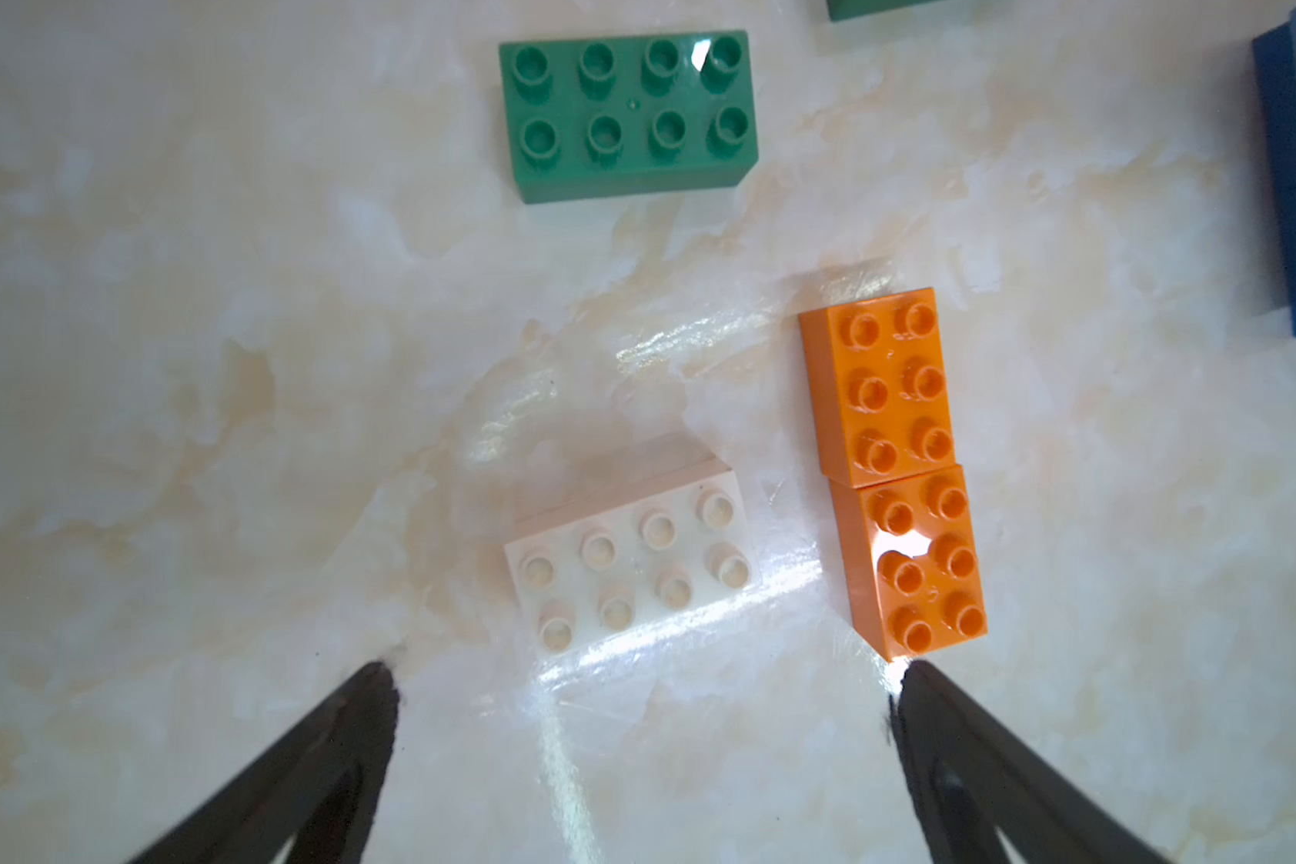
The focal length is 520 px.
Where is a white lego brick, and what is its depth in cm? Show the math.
Location: (642, 554)
Endpoints: (518, 597), (745, 521)
Size in the image = √((745 − 518)² + (597 − 521)²) = 239 px
True size ≈ 6.4 cm
Distance = focal length × true size ÷ size in the image = 520 × 6.4 ÷ 239 = 13.9 cm
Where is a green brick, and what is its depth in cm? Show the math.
Location: (622, 121)
Endpoints: (507, 124), (753, 103)
Size in the image = √((753 − 507)² + (124 − 103)²) = 247 px
True size ≈ 6.4 cm
Distance = focal length × true size ÷ size in the image = 520 × 6.4 ÷ 247 = 13.5 cm
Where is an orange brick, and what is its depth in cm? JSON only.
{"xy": [903, 522], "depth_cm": 14.7}
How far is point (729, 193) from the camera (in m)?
0.156
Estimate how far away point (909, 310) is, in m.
0.142
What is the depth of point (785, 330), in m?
0.161
